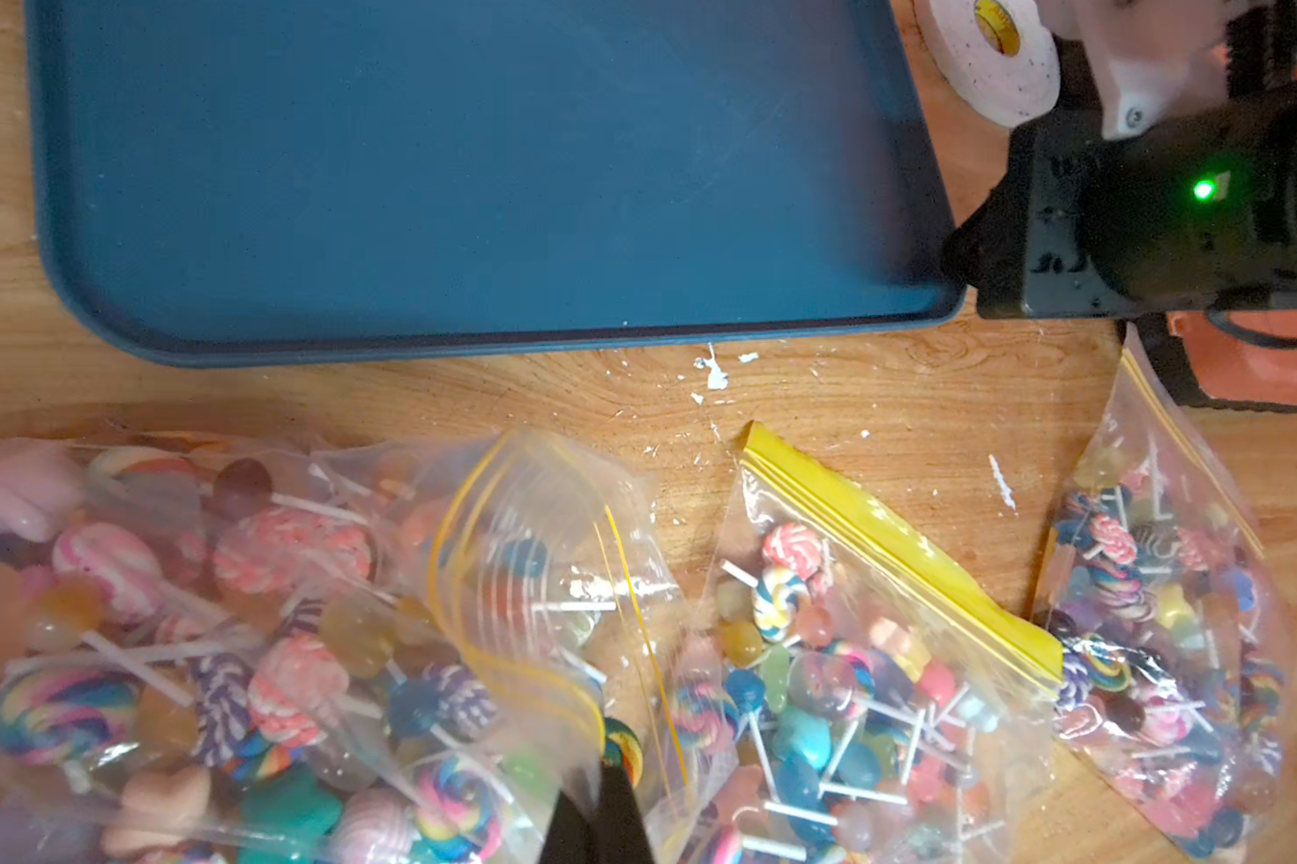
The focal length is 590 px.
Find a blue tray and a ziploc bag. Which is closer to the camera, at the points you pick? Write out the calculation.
Blue tray: pixel (368, 154), depth: about 21.4 cm
Ziploc bag: pixel (1161, 606), depth: about 29.1 cm
Depths: 21.4 < 29.1
Closer: blue tray
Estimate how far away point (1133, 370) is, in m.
0.322
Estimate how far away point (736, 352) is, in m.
0.260
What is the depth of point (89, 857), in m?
0.134
